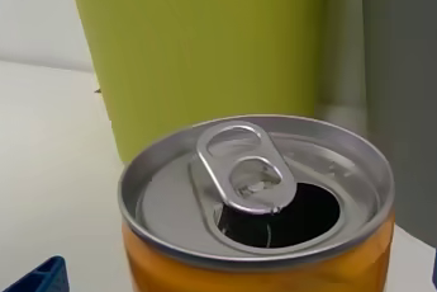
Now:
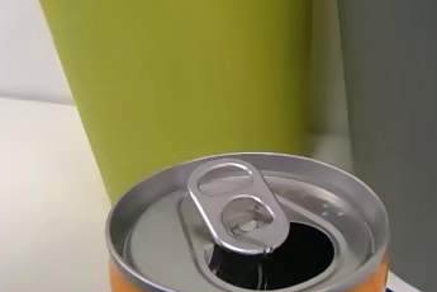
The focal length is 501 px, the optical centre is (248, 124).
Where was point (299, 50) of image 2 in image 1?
[317, 8]
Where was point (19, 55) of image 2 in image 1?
[30, 18]
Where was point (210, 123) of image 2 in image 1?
[227, 75]
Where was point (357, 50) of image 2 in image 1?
out of view
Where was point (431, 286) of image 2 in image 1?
out of view
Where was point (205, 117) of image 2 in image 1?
[222, 68]
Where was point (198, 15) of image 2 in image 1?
out of view
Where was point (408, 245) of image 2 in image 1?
[419, 199]
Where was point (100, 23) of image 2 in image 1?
out of view
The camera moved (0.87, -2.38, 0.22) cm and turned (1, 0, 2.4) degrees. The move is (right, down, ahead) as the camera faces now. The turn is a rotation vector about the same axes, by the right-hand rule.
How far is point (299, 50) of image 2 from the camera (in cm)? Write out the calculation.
In image 1: (317, 8)
Lens distortion: small
Corrected for the turn = (317, 8) rotated by (-1, 0, -2.4) degrees = (312, 14)
Parallax in y = 14 − 50 = -36 px
Pixels from centre = 14 − 124 = -110 px
Depth = (focal length × move down − pixels from centre × move ahead) / parallax = (501 × (-2.38) − (-110) × 0.22) / (-36) = (-1192.38 − (-24.2)) / (-36) = -1168.18 / (-36) = 32.4 cm
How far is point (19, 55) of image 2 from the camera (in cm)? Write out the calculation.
In image 1: (30, 18)
Lens distortion: small
Corrected for the turn = (30, 18) rotated by (-1, 0, -2.4) degrees = (27, 36)
Parallax in y = 36 − 55 = -19 px
Pixels from centre = 36 − 124 = -88 px
Depth = (focal length × move down − pixels from centre × move ahead) / parallax = (501 × (-2.38) − (-88) × 0.22) / (-19) = (-1192.38 − (-19.36)) / (-19) = -1173.02 / (-19) = 61.7 cm
